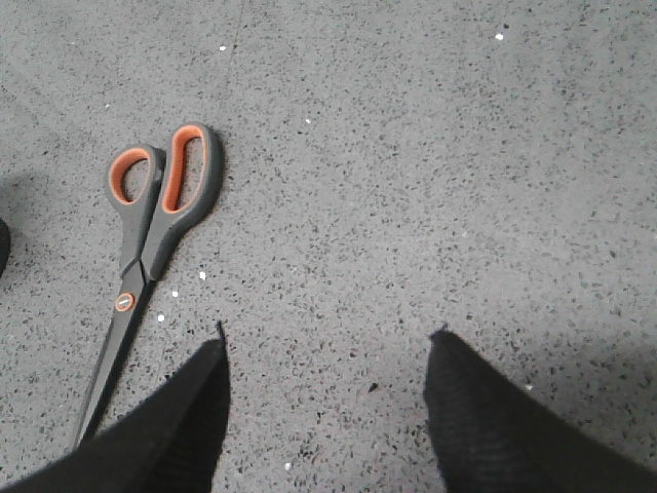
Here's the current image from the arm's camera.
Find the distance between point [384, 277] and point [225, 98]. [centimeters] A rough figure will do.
Around 18 cm.
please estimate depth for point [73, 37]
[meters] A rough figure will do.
The camera is 0.43 m from point [73, 37].
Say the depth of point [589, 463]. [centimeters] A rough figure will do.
Around 7 cm.
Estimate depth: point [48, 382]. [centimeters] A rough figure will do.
The depth is 28 cm.
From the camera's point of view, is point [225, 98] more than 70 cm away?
No
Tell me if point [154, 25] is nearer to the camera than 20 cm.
No
